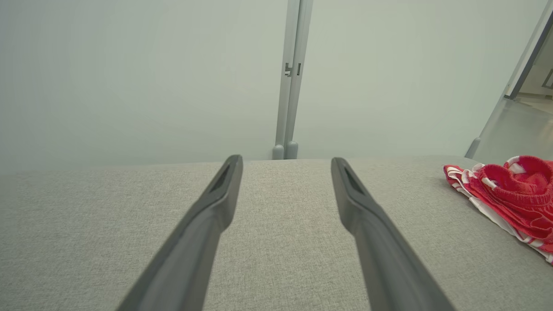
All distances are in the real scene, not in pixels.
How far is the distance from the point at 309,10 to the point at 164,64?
1.278 feet

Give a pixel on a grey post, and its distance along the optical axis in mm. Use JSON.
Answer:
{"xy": [287, 76], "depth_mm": 634}

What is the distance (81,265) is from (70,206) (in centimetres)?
10.3

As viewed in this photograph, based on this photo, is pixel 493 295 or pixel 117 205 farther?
pixel 117 205

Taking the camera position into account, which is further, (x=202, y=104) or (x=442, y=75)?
(x=442, y=75)

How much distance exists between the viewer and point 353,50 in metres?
0.65

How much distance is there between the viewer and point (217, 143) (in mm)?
682

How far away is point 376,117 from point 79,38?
86.5 cm

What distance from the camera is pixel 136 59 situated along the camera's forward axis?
52.0 centimetres

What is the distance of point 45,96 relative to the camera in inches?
20.09

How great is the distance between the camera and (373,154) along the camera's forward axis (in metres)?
0.89

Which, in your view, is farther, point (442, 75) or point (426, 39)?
point (442, 75)

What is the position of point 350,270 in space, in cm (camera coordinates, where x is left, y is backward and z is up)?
(-7.6, -22.7, -11.7)

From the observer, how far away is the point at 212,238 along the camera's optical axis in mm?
70

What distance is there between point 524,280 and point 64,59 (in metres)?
0.88

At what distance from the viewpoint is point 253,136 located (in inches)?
27.64

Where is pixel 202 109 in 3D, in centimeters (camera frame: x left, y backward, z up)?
(20.4, -62.0, 12.7)

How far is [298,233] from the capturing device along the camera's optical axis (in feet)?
0.87
